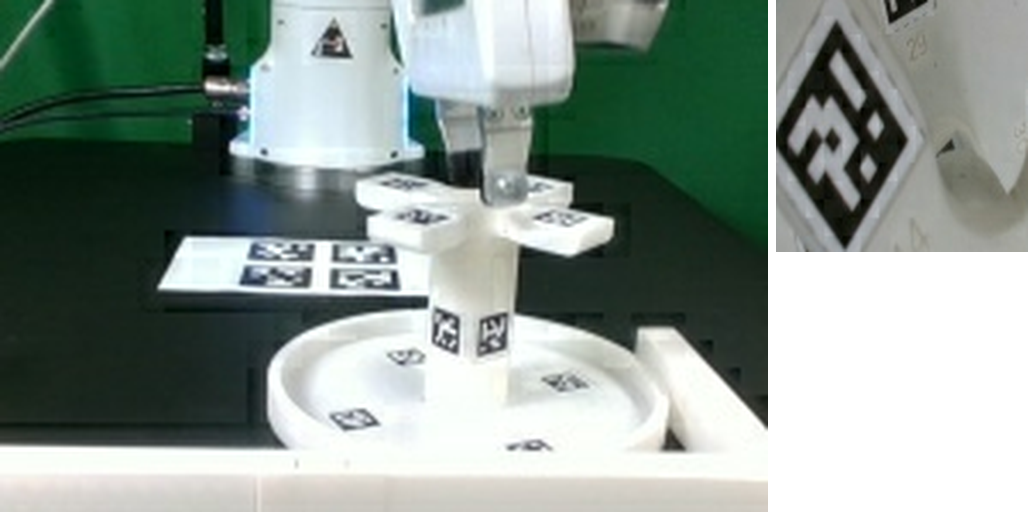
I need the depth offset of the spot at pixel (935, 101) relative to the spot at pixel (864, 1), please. 4.2 in
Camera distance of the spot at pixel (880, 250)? 3.2 in
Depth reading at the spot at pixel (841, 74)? 3.0 in
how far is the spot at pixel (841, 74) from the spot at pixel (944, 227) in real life 1.1 in
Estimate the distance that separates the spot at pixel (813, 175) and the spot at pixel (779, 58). 0.6 in
